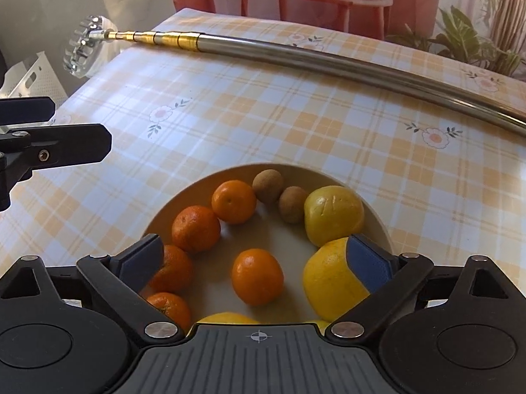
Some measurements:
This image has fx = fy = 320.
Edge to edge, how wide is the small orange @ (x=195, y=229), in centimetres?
3.8 centimetres

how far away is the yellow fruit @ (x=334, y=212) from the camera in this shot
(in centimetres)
21.3 centimetres

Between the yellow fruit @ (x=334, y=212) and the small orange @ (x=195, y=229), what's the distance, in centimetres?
10.2 centimetres

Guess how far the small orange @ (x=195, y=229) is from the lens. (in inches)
9.1 inches

